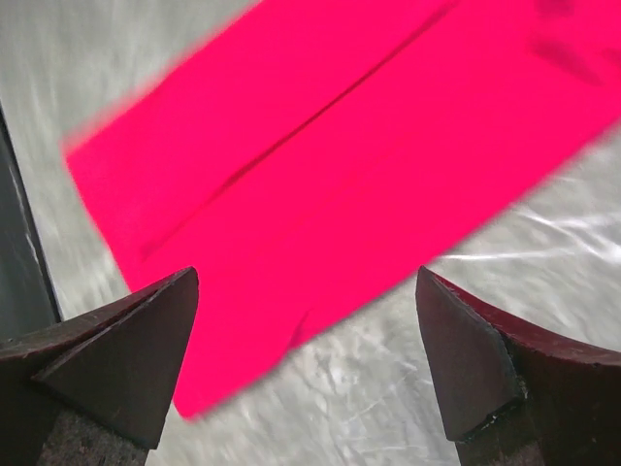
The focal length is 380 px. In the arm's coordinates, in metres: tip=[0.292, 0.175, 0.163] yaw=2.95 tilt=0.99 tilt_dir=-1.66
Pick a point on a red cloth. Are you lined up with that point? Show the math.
Red cloth: pixel (337, 138)
Spot straight below the gripper: (341, 275)
Error right in the image ≈ -0.003 m
Error up in the image ≈ 0.107 m
Image right, in the arm's axes = (cos(yaw), sin(yaw)) = (cos(2.95), sin(2.95)) = (-0.982, 0.190)
Image up, in the arm's axes = (-sin(yaw), cos(yaw)) = (-0.190, -0.982)
Move = error right * image right + error up * image up = -0.003 * (-0.982, 0.190) + 0.107 * (-0.190, -0.982) = (-0.017, -0.106) m
New position = tip + move = (0.292, 0.175) + (-0.017, -0.106) = (0.275, 0.069) m
Length of the move = sqrt((-0.017)^2 + (-0.106)^2) = 0.107 m
Lined up (within 0.02 m)? 0.107 >= 0.02, so no
